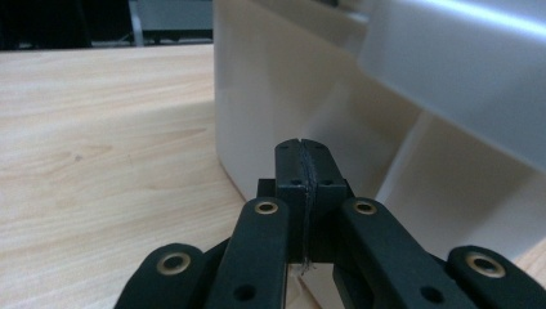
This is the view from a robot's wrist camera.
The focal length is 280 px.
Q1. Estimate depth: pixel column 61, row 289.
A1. It's roughly 12.8 centimeters from the lens.

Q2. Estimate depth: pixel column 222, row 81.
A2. It's roughly 17.0 centimeters from the lens.

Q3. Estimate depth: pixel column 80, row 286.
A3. It's roughly 13.0 centimeters from the lens.

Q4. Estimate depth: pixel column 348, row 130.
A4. It's roughly 9.0 centimeters from the lens.

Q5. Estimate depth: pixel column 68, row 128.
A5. It's roughly 21.6 centimeters from the lens.

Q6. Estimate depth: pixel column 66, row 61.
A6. It's roughly 30.1 centimeters from the lens.

